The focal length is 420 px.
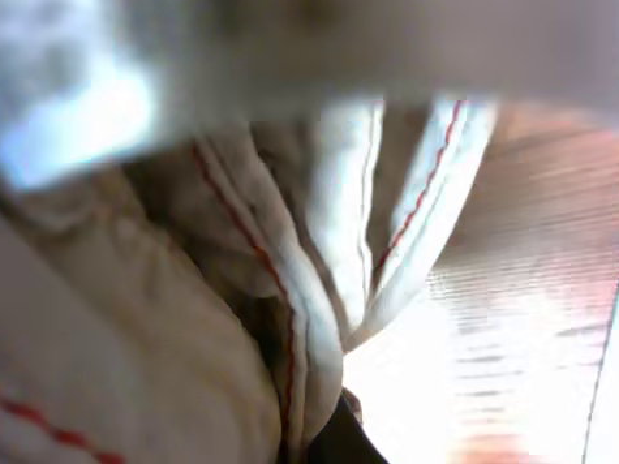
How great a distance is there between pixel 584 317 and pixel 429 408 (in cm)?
9.6

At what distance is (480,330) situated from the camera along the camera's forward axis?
0.223 m

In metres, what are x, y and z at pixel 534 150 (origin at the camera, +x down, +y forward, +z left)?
(-0.035, 0.186, -0.095)

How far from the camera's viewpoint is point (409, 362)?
0.797ft

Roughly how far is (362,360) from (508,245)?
0.104m

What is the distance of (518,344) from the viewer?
0.220 meters

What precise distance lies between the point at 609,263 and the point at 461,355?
0.081 meters

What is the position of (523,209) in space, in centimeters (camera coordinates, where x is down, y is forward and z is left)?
(-1.0, 19.6, -9.5)

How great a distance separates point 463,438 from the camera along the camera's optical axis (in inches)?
9.84

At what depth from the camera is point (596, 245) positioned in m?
0.193

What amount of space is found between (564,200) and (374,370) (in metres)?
0.135

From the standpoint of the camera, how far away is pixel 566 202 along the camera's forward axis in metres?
0.190

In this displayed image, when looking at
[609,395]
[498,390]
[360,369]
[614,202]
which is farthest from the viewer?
[360,369]

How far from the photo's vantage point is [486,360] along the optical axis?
0.229 metres

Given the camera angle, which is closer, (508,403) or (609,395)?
(609,395)

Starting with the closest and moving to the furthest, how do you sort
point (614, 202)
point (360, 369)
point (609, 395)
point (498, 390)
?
point (614, 202)
point (609, 395)
point (498, 390)
point (360, 369)

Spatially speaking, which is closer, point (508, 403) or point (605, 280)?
point (605, 280)

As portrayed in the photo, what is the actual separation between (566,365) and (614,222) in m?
0.075

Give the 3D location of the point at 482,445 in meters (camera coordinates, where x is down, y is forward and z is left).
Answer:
(0.121, 0.248, -0.097)

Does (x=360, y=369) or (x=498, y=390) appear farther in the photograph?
(x=360, y=369)

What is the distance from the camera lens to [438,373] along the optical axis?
0.787 ft

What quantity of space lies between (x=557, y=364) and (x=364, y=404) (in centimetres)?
10.7

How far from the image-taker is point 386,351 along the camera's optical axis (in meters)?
0.246
